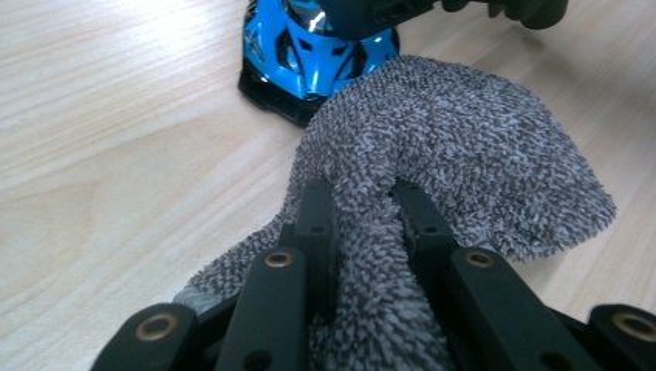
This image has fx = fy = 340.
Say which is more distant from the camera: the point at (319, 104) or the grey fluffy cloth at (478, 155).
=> point at (319, 104)
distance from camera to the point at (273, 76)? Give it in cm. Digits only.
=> 13.5
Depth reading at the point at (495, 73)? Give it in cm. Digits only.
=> 18.6
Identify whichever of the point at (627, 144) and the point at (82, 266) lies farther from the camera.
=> point at (627, 144)
